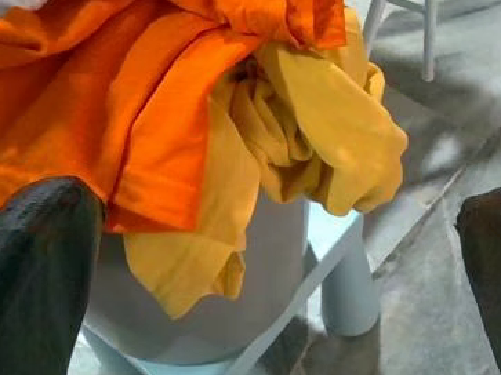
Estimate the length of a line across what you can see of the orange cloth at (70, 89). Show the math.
Physical size ~ 12.7 cm
Edges: (15, 9), (167, 229)
Size in pixels = sqrt((167 - 15)**2 + (229 - 9)**2) = 267 px
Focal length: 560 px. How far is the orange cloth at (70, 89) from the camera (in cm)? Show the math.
Distance from the camera = focal length * physical size / size in pixels = 560 * 12.7 / 267 = 26.6 cm
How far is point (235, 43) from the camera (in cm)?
25.8
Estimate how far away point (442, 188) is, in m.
0.990
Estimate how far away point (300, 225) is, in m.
0.496
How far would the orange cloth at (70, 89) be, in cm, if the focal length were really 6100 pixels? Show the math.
Distance from the camera = focal length * physical size / size in pixels = 6100 * 12.7 / 267 = 290.1 cm
